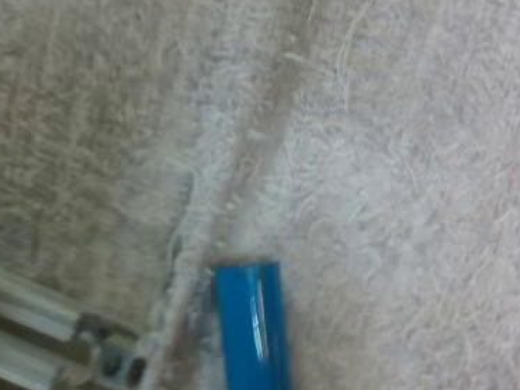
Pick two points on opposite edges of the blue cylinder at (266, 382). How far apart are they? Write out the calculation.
True size ~ 1.7 cm
Edges: (226, 386), (289, 380)
Apparent size = sqrt((289 - 226)**2 + (386 - 380)**2) = 63 px
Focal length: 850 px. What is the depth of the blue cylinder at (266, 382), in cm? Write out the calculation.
Distance from the camera = focal length * true size / apparent size = 850 * 1.7 / 63 = 22.9 cm
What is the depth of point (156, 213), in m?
0.24
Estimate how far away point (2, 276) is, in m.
0.23
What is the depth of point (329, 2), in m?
0.24
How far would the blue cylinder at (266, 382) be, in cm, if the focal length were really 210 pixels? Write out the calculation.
Distance from the camera = focal length * true size / apparent size = 210 * 1.7 / 63 = 5.7 cm
